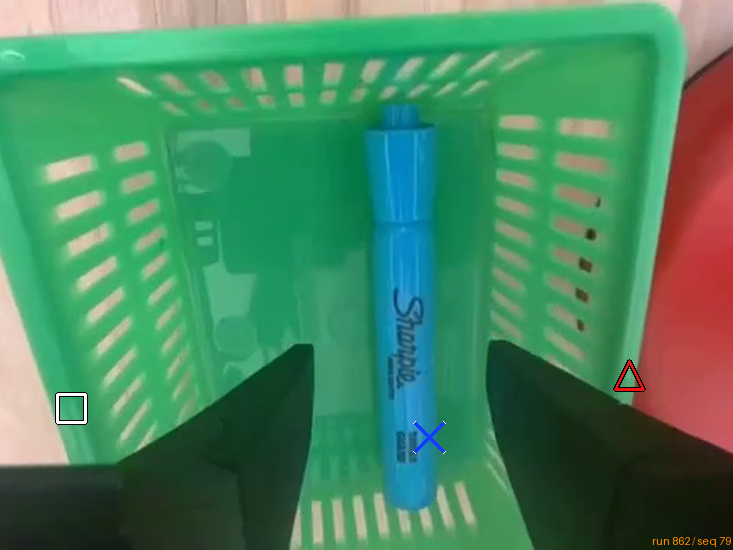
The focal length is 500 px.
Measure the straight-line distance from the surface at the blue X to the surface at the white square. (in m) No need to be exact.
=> 0.10 meters
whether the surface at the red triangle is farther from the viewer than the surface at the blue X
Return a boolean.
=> false
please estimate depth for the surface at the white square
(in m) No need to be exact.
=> 0.09 meters
